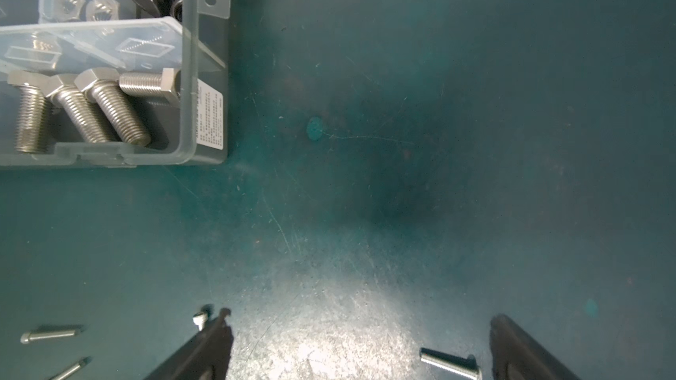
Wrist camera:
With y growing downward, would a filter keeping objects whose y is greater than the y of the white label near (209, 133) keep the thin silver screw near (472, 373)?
Yes.

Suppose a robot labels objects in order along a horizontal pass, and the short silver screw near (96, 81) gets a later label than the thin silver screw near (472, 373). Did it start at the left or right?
Right.

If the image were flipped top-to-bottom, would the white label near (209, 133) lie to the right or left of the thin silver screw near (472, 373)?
Left.

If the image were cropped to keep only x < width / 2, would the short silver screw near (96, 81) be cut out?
No.

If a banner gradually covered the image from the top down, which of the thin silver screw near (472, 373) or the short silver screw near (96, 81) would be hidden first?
The short silver screw.

